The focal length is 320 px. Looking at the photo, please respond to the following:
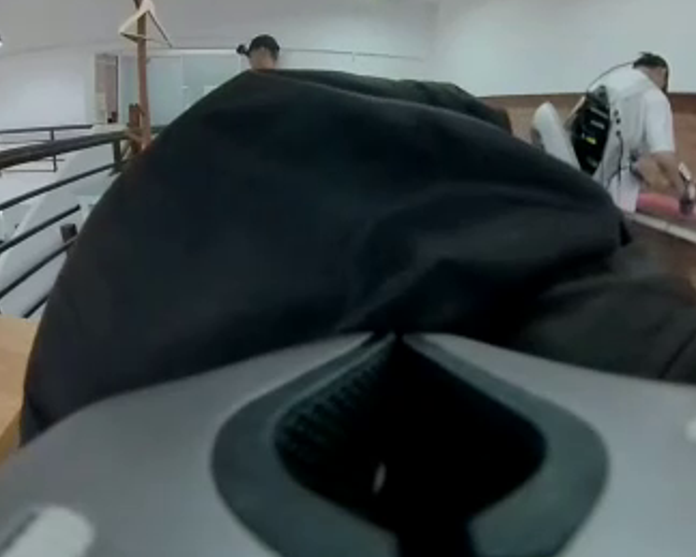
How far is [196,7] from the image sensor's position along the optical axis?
12.138 ft

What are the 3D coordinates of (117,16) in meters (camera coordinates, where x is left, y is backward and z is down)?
(3.887, -3.502, -3.695)

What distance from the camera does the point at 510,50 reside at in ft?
9.042

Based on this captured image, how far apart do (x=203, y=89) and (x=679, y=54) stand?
620.8 cm

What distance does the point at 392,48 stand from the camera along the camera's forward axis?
4401mm

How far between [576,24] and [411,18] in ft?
10.850

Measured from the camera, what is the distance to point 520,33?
249.5 cm

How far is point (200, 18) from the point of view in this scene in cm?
381.5

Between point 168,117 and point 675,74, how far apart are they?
6681mm

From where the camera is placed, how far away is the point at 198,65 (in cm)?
443.0

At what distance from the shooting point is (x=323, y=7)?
12.852ft

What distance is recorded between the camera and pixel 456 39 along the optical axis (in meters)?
3.781

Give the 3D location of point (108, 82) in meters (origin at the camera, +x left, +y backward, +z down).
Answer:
(4.305, -4.332, -2.967)

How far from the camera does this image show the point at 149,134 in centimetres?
112.6

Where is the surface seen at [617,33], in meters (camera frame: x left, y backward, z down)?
(-2.104, -1.479, -1.754)
